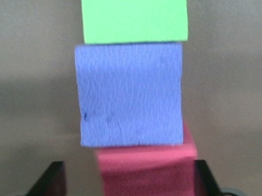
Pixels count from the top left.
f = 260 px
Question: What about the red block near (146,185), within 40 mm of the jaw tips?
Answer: yes

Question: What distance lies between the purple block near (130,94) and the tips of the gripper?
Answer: My estimate: 54 mm.

